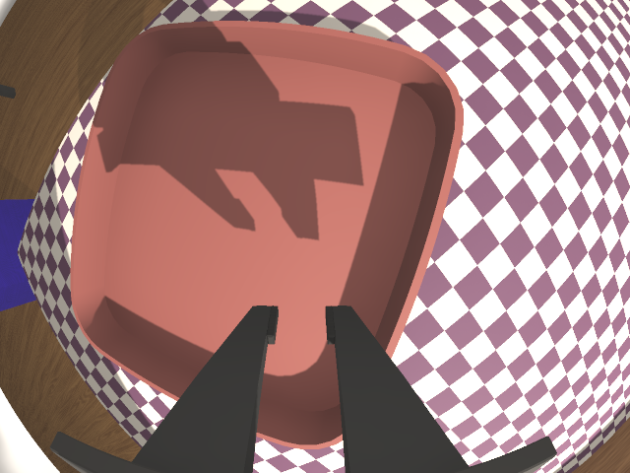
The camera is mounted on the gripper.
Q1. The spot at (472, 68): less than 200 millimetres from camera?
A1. yep

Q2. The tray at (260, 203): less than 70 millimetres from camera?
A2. nope

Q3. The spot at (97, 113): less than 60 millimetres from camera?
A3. nope

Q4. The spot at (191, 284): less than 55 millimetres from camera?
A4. nope

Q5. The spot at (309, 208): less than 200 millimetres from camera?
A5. yep

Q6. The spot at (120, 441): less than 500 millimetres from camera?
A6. nope

